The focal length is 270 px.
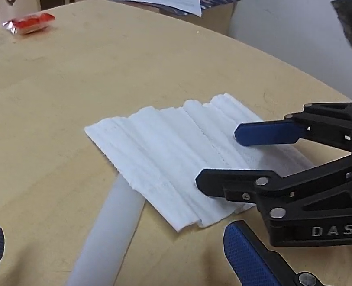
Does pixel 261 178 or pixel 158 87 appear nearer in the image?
pixel 261 178

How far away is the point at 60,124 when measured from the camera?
0.671 feet

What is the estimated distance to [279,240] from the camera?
0.115 meters

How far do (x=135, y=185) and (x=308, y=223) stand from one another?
0.355 ft

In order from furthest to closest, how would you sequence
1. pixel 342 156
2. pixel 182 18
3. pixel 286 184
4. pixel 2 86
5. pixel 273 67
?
pixel 182 18, pixel 273 67, pixel 342 156, pixel 2 86, pixel 286 184

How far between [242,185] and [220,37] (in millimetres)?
366

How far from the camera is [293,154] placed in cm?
23.3

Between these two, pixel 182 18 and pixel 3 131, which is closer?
pixel 3 131

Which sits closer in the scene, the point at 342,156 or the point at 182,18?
the point at 342,156

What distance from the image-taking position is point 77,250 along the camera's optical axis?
13.2 centimetres

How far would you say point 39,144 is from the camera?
0.182 m

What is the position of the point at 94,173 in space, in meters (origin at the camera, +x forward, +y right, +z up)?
(0.175, -0.055, -0.021)

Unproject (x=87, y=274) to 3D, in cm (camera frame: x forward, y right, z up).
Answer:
(11.9, -4.2, -6.8)

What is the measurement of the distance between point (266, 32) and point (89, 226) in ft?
3.447

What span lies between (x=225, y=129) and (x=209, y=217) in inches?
3.65

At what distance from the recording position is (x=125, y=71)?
0.946ft

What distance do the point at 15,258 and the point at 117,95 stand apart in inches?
6.88

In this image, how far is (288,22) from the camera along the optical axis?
90.0 centimetres

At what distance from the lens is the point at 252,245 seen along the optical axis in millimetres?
96

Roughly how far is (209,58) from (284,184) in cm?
26.7

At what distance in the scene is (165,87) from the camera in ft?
0.905

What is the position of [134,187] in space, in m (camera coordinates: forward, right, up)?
(0.169, -0.026, -0.029)

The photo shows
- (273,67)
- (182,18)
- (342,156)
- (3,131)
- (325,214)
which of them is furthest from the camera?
(182,18)
